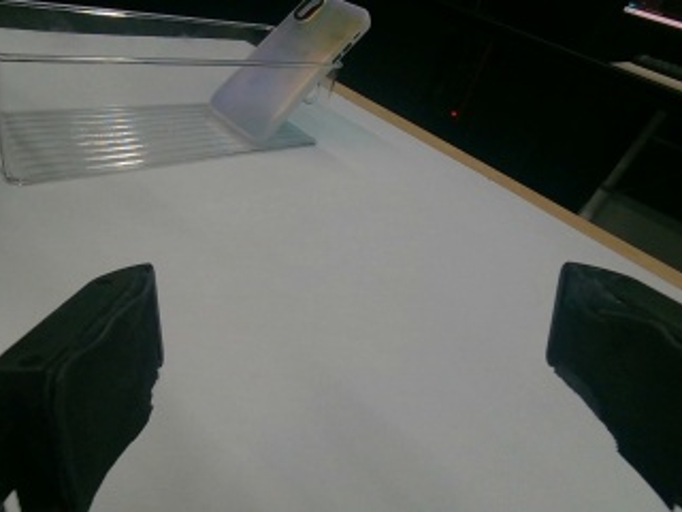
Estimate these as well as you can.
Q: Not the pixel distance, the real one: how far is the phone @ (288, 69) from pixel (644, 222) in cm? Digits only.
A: 157.4
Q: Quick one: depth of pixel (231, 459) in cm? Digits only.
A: 16.9
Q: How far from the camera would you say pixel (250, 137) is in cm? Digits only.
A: 38.3
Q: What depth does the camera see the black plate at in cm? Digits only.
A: no black plate visible
